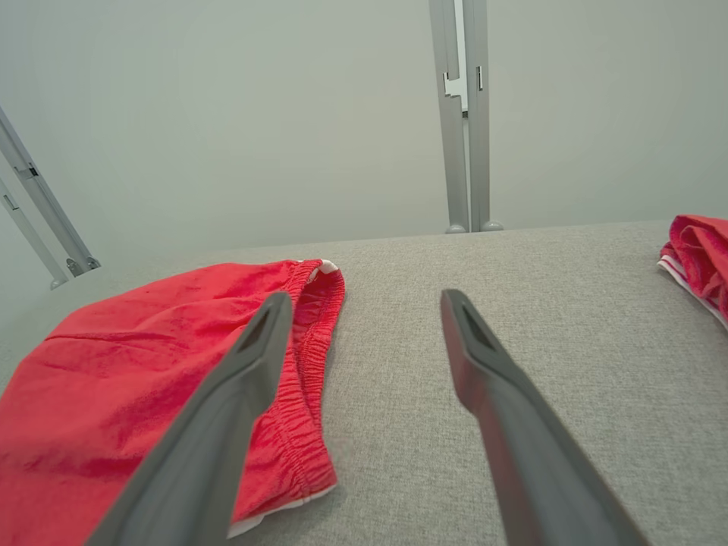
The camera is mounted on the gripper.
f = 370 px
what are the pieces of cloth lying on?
a grey, textured surface
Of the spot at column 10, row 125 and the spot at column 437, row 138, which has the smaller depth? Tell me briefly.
That would be the spot at column 437, row 138.
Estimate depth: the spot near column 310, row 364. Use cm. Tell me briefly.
I'd estimate 25.6cm.
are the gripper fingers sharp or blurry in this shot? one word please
blurry
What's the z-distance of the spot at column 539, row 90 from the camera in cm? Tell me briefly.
It's roughly 57.4cm from the lens.
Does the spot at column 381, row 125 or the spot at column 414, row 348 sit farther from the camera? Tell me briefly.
Looks like the spot at column 381, row 125.
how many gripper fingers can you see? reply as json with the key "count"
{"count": 2}
